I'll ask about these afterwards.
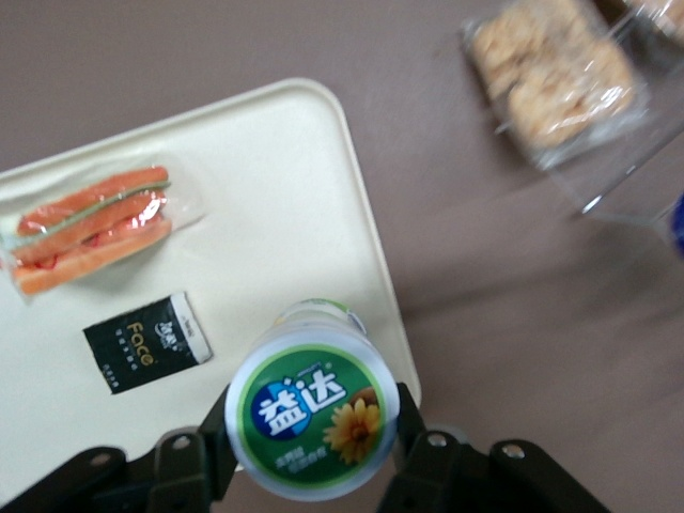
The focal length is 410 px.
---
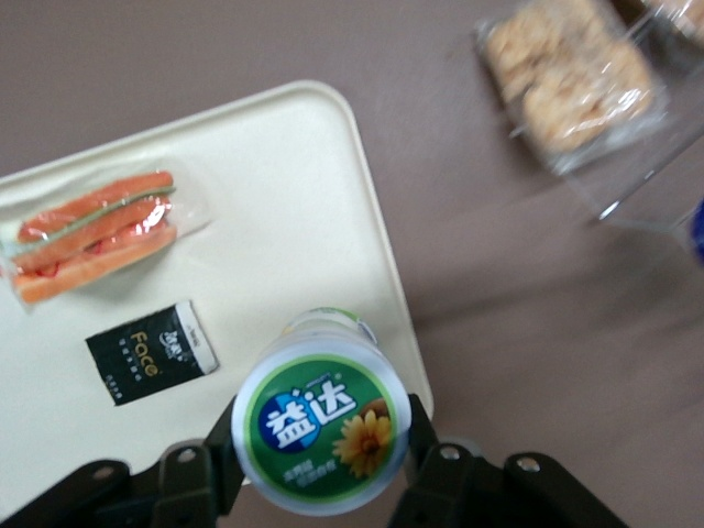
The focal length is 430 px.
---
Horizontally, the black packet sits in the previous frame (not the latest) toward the left.
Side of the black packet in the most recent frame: left.
